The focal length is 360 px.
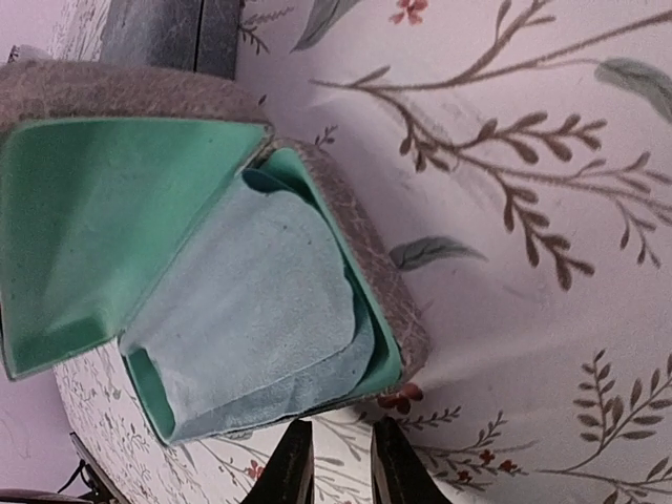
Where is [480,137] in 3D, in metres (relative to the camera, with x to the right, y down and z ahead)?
(0.032, -0.025, 0.073)

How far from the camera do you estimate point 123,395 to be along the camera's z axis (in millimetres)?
225

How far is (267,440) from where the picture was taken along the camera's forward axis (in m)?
0.13

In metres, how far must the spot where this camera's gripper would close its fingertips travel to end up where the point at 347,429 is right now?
0.01

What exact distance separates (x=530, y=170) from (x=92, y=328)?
0.18 m

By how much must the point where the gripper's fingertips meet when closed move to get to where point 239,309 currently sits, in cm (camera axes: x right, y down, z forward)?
(-3.2, -3.4, 1.6)

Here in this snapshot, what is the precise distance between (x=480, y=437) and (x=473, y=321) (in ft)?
0.10

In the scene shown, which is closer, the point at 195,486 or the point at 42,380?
the point at 195,486

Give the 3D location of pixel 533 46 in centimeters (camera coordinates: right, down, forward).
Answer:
(4.3, -4.5, 6.2)

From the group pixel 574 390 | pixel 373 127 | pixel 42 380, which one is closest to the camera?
pixel 574 390

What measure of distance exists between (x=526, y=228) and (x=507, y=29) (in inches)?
1.81

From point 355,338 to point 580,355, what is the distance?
0.175ft

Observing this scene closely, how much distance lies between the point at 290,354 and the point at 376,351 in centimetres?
2.7

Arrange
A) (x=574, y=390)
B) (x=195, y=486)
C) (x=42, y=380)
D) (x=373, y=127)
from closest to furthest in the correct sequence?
(x=574, y=390) → (x=373, y=127) → (x=195, y=486) → (x=42, y=380)

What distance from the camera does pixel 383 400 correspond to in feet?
0.31

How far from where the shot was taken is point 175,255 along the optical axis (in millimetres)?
125

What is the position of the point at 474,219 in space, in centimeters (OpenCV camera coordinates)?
(3.0, -0.7, 7.6)

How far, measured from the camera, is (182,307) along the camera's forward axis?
132mm

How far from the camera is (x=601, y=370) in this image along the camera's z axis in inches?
2.39

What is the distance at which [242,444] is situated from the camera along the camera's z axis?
0.14 meters

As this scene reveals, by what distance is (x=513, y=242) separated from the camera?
71 millimetres

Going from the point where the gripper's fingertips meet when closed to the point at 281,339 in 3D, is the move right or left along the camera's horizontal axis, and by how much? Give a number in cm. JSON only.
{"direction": "left", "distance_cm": 1.7}

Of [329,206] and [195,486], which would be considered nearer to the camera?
[329,206]

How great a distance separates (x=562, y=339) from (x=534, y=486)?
0.138 ft

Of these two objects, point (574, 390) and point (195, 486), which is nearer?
point (574, 390)

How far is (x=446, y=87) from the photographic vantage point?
2.98 inches

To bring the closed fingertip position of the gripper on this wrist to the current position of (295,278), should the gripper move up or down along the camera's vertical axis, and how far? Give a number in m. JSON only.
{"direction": "up", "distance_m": 0.045}
